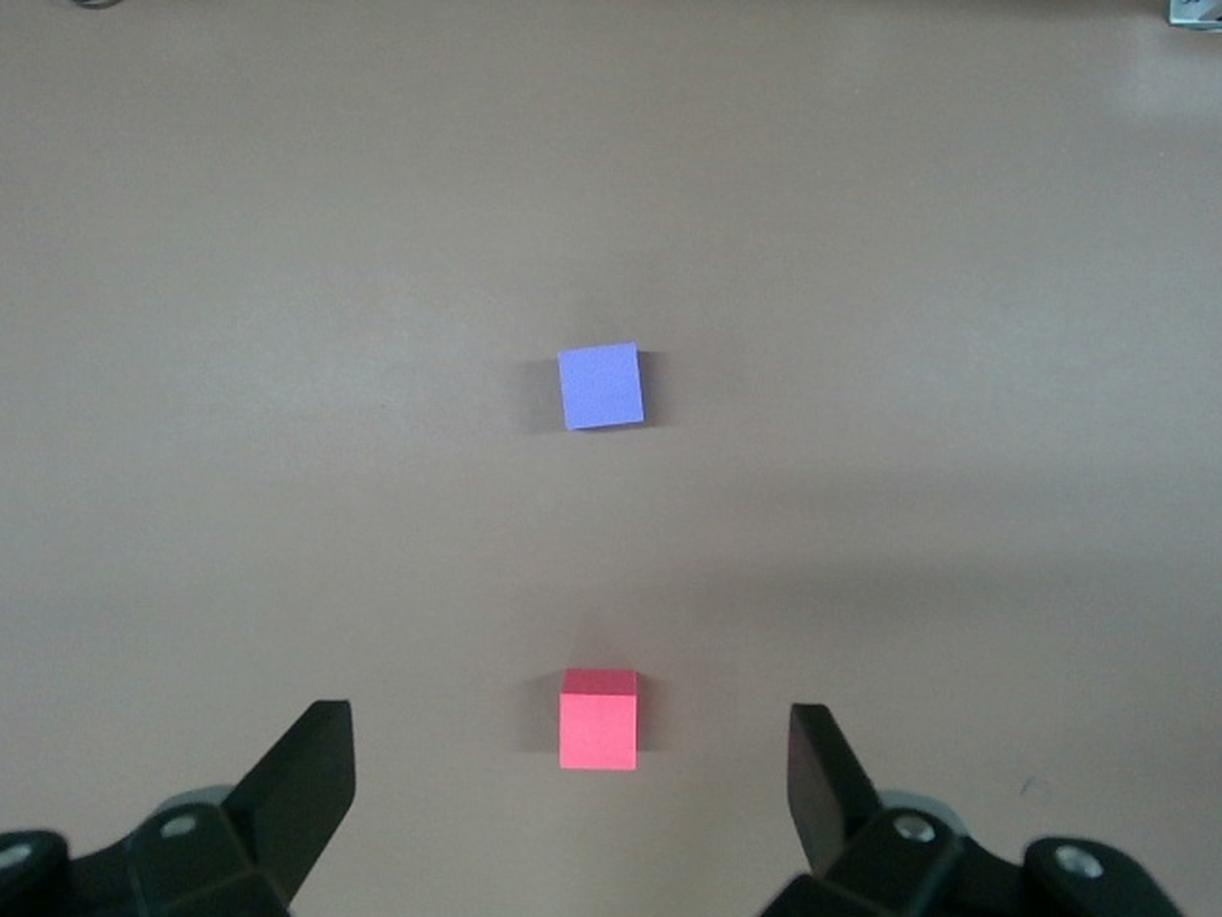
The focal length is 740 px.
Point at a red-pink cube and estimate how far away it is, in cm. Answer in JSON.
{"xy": [596, 696], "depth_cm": 58.5}
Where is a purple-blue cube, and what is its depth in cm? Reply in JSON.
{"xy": [600, 377], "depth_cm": 56.9}
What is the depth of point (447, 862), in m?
0.654
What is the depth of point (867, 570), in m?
0.636
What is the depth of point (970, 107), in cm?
61.1
